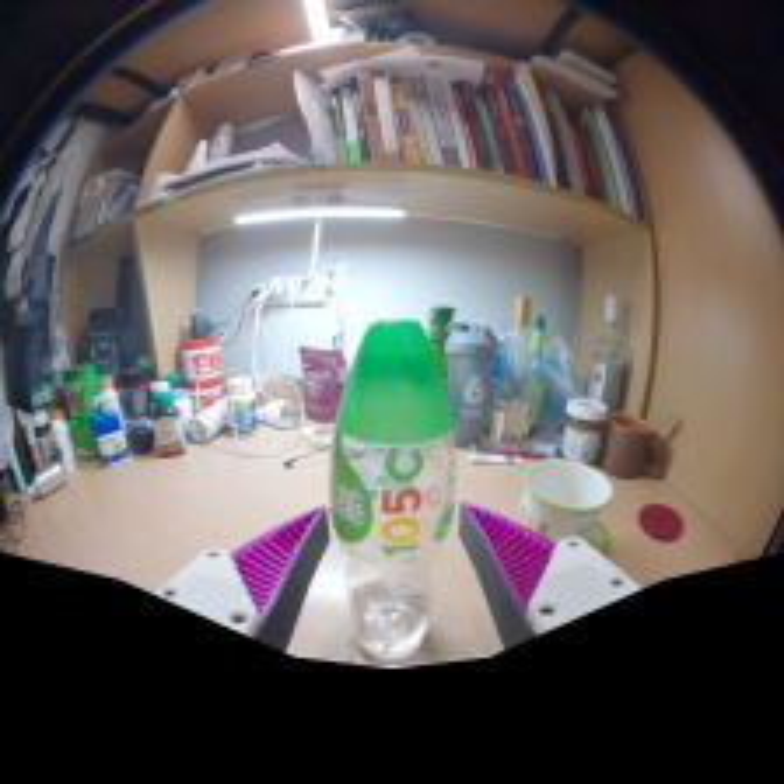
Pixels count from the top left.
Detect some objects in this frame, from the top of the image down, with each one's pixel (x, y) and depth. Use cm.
1. gray shaker bottle: [470, 348]; 48.7 cm
2. red white container: [201, 358]; 56.7 cm
3. clear glass bottle: [610, 362]; 47.9 cm
4. brown mug: [631, 449]; 37.9 cm
5. green capped plastic bottle: [393, 470]; 12.0 cm
6. white green mug: [561, 498]; 28.7 cm

